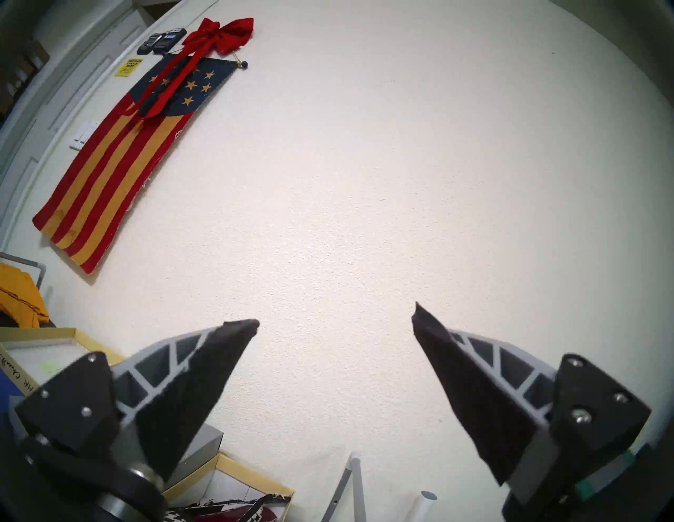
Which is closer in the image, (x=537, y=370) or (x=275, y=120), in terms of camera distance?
(x=537, y=370)

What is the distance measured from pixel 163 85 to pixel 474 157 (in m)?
0.930

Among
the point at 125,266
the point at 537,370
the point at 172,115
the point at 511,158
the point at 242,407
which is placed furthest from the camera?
the point at 172,115

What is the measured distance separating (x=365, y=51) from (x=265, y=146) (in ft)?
1.464

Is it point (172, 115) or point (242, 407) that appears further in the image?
point (172, 115)

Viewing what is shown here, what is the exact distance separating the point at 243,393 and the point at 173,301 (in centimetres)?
24.1

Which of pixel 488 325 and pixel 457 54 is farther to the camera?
pixel 457 54

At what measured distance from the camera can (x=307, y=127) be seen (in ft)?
2.052

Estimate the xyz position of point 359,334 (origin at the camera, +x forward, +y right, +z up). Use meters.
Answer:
(0.487, 0.050, -0.152)

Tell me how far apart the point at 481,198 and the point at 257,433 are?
2.230ft

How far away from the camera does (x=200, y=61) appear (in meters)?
0.716

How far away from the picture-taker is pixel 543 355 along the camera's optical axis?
461 mm

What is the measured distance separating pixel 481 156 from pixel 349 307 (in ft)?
1.607

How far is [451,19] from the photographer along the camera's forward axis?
767 millimetres

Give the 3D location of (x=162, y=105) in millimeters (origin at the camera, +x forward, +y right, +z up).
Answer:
(645, -488, 430)

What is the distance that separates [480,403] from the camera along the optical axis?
0.068 m

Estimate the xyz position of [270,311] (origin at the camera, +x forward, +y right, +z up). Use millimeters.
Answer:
(504, -125, -111)

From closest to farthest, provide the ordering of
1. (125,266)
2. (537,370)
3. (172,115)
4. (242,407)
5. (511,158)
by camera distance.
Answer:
(537,370)
(242,407)
(125,266)
(511,158)
(172,115)

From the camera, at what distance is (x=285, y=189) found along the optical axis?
578 millimetres

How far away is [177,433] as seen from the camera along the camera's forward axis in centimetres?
6.3

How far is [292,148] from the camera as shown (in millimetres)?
609

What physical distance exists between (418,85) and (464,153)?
0.816 ft

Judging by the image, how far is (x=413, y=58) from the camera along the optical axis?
69.5 cm
